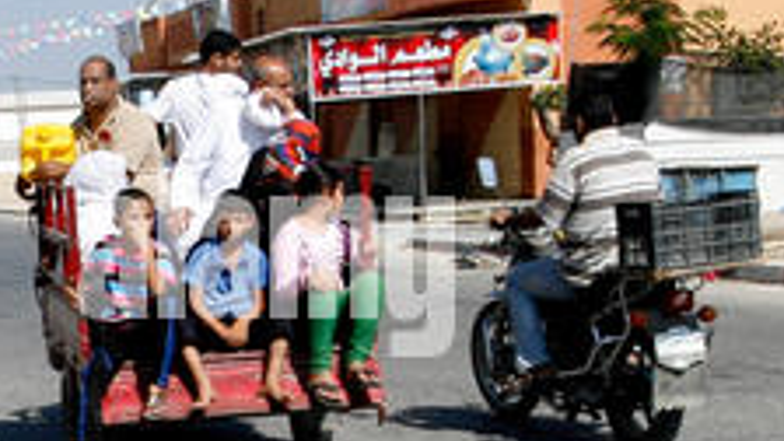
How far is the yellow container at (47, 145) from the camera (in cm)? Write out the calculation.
Edge pixels: (18, 149), (76, 149)
True size ~ 29.6 cm
Size in pixels = 76 - 18 = 58 px
Focal length ~ 1520 px
Distance from the camera = focal length * true size / size in pixels = 1520 * 29.6 / 58 = 775.7 cm
